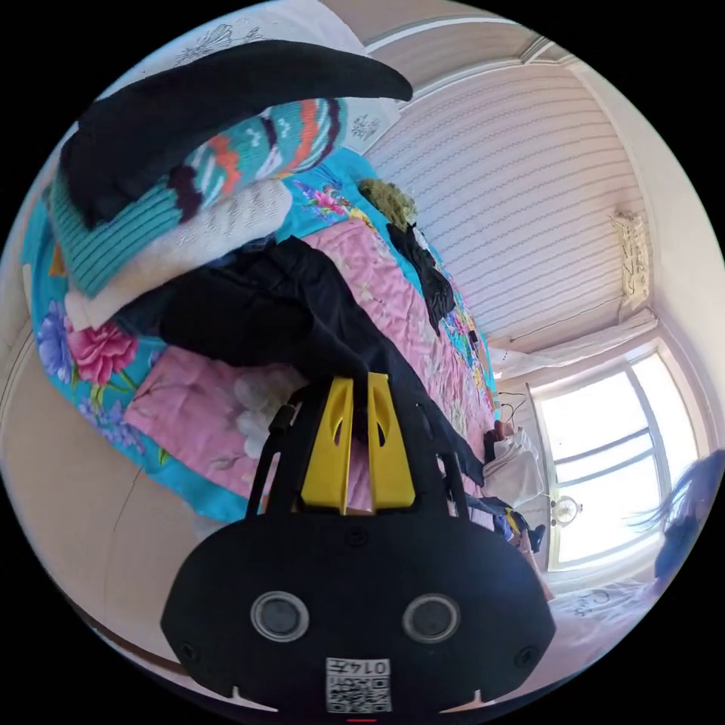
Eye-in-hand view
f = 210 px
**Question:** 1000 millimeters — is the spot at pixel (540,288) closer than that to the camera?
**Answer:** No

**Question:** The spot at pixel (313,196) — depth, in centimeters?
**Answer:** Depth: 64.6 centimeters.

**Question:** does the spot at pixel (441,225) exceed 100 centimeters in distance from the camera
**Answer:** Yes

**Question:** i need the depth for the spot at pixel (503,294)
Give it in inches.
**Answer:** It's roughly 87.5 inches from the lens.

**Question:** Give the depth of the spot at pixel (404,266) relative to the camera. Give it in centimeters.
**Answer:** Depth: 109.0 centimeters.

